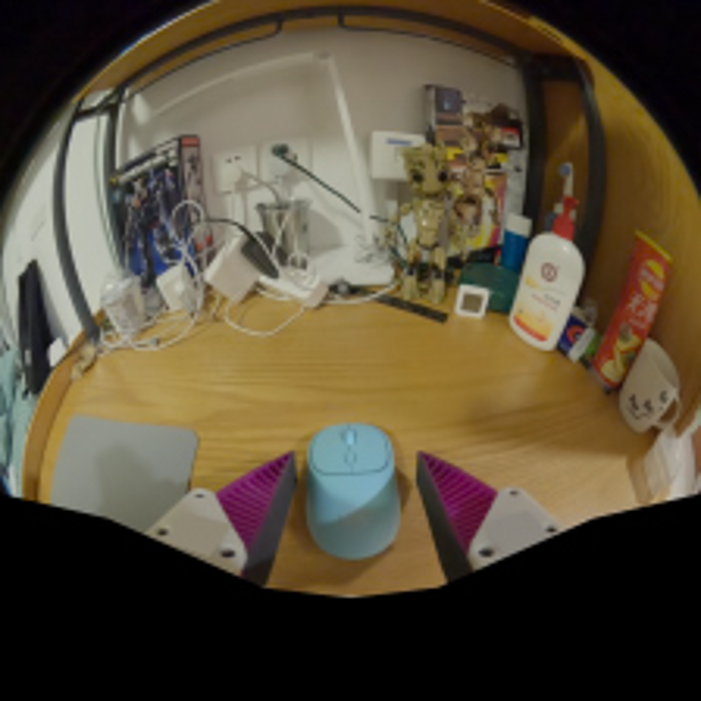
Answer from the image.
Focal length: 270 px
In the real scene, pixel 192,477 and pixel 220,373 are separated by 13.0 centimetres, point to point.
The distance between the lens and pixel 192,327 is 36.3 centimetres.
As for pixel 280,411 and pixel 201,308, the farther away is pixel 201,308.
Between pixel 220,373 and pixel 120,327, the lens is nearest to pixel 220,373.
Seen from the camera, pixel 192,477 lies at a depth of 18.8 centimetres.
